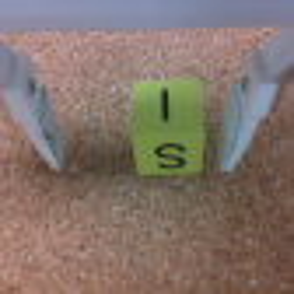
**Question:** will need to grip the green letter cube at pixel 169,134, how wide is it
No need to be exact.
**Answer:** 3 centimeters

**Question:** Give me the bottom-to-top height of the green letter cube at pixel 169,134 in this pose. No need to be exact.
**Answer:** 4 centimeters

